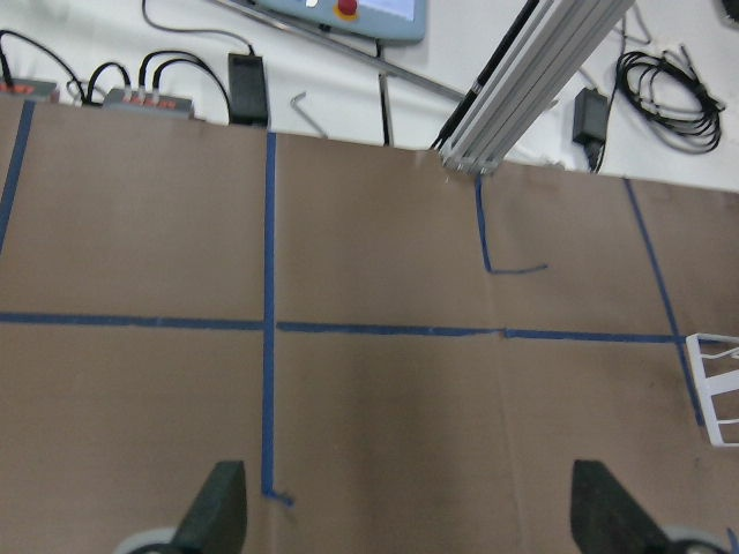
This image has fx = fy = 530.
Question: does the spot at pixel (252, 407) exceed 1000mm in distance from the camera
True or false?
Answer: False.

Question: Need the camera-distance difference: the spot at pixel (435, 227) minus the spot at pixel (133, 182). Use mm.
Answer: Approx. 82mm.

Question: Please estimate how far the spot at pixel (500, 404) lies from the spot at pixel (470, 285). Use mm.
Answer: Approx. 131mm.

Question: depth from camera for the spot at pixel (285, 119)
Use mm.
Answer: Approx. 690mm.

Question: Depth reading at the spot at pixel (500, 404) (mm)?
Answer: Approx. 548mm.

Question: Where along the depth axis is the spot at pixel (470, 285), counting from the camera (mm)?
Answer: Approx. 592mm.

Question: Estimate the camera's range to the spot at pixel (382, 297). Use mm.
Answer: Approx. 556mm.

